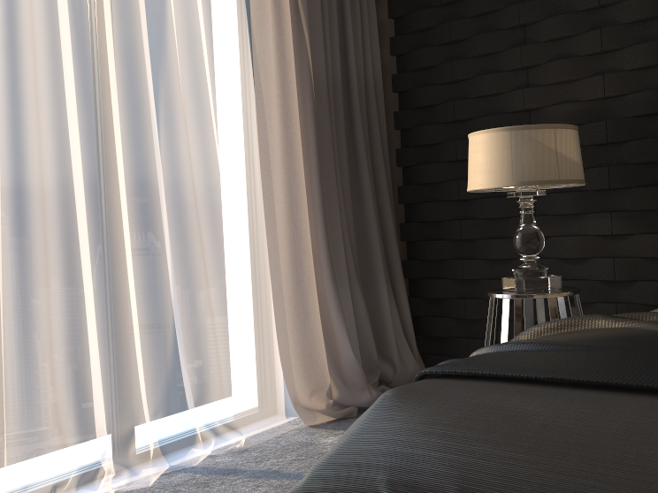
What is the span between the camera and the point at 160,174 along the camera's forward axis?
2.95m

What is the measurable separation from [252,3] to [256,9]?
0.03 metres

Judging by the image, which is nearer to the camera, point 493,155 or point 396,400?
point 396,400

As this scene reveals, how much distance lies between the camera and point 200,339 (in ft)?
10.4

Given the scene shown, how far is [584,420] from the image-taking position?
1249 mm

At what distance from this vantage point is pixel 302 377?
3614mm

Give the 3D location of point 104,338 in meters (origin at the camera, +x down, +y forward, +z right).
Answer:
(0.33, 2.83, -0.79)

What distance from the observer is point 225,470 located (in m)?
3.00

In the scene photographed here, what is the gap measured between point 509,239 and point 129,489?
1.99 metres

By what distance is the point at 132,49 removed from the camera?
9.52 ft

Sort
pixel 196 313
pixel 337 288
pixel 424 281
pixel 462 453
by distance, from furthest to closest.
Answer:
1. pixel 424 281
2. pixel 337 288
3. pixel 196 313
4. pixel 462 453

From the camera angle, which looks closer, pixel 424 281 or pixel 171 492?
pixel 171 492

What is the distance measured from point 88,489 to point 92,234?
34.4 inches

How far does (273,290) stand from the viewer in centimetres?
351

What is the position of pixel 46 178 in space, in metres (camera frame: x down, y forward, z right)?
(-0.22, 2.62, -0.93)

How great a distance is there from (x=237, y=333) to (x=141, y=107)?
1.02 m

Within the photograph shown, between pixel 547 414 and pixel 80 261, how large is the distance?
1.82 meters

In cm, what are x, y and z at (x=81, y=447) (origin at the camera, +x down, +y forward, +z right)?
(68, 272, -84)

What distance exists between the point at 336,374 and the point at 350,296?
376 millimetres

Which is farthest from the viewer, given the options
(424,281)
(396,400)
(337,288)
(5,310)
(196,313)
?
(424,281)

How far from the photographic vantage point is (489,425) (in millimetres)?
1335

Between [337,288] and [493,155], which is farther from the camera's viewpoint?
[337,288]

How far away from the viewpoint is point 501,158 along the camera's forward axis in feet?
9.42
